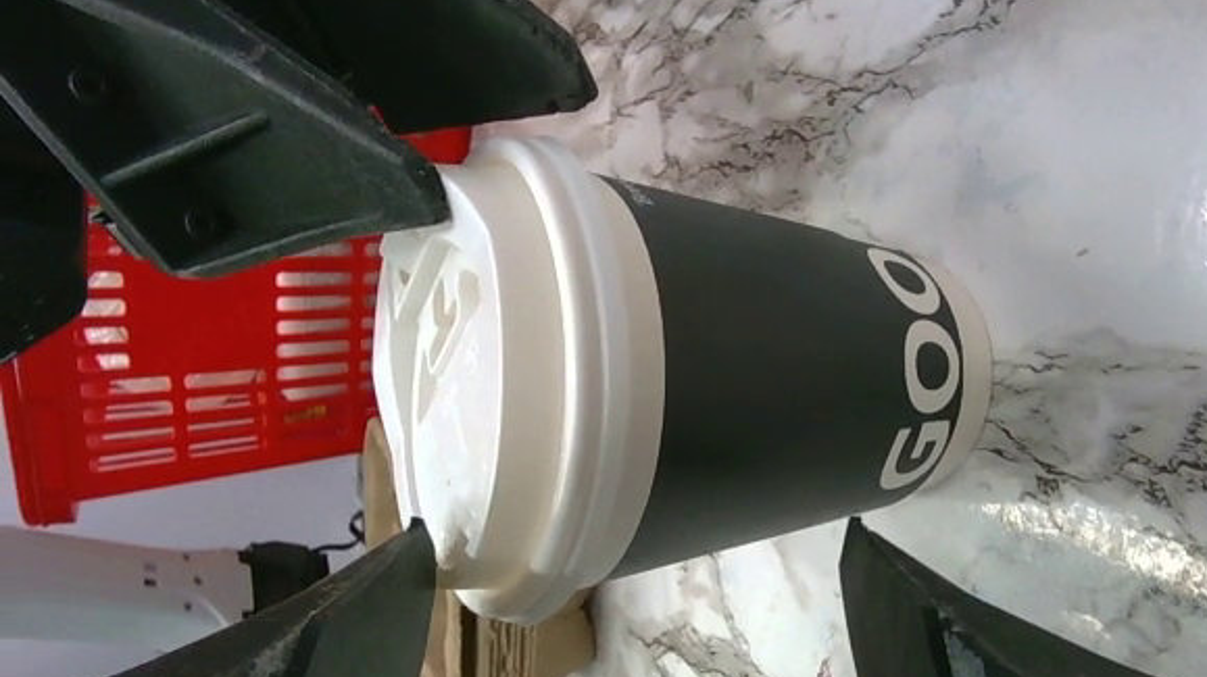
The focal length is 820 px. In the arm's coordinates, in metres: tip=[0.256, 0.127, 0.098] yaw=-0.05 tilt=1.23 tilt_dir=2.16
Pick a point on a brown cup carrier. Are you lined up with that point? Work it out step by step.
Brown cup carrier: at (484, 667)
Spot straight below the gripper: (639, 552)
Gap right in the image ≈ -0.189 m
Gap up in the image ≈ -0.072 m
Image right, in the arm's axes = (cos(yaw), sin(yaw)) = (cos(-0.05), sin(-0.05)) = (0.999, -0.050)
Image up, in the arm's axes = (-sin(yaw), cos(yaw)) = (0.050, 0.999)
Move = gap right * image right + gap up * image up = -0.189 * (0.999, -0.050) + (-0.072) * (0.050, 0.999) = (-0.192, -0.062) m
Target = tip + move = (0.256, 0.127) + (-0.192, -0.062) = (0.064, 0.065) m
Length of the move = sqrt((-0.192)^2 + (-0.062)^2) = 0.202 m
Lined up (within 0.02 m)? 0.202 >= 0.02, so no
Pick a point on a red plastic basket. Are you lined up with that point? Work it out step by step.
Red plastic basket: at (178, 382)
Spot straight below the gripper: (639, 552)
Gap right in the image ≈ -0.431 m
Gap up in the image ≈ 0.056 m
Image right, in the arm's axes = (cos(yaw), sin(yaw)) = (cos(-0.05), sin(-0.05)) = (0.999, -0.050)
Image up, in the arm's axes = (-sin(yaw), cos(yaw)) = (0.050, 0.999)
Move = gap right * image right + gap up * image up = -0.431 * (0.999, -0.050) + 0.056 * (0.050, 0.999) = (-0.428, 0.077) m
Target = tip + move = (0.256, 0.127) + (-0.428, 0.077) = (-0.172, 0.204) m
Length of the move = sqrt((-0.428)^2 + 0.077^2) = 0.435 m
Lined up (within 0.02 m)? 0.435 >= 0.02, so no
